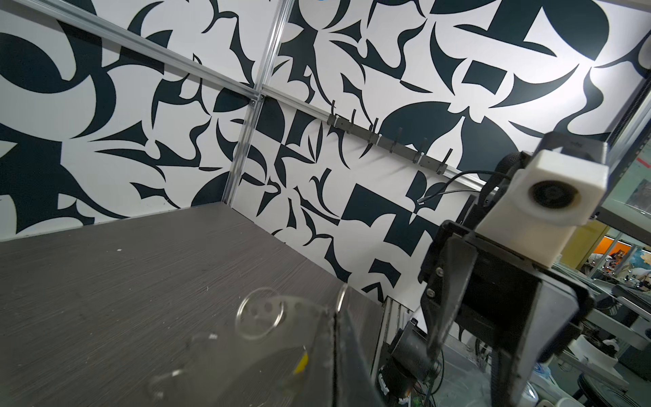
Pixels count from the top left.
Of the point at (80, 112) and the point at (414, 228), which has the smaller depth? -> point at (80, 112)
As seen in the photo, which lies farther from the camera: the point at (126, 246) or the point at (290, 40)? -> point at (290, 40)
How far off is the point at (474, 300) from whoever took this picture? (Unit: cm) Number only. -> 18.1
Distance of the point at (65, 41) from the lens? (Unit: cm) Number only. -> 41.8
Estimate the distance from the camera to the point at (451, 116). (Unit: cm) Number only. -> 67.1
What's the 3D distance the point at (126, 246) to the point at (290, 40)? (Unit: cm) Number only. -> 77.1
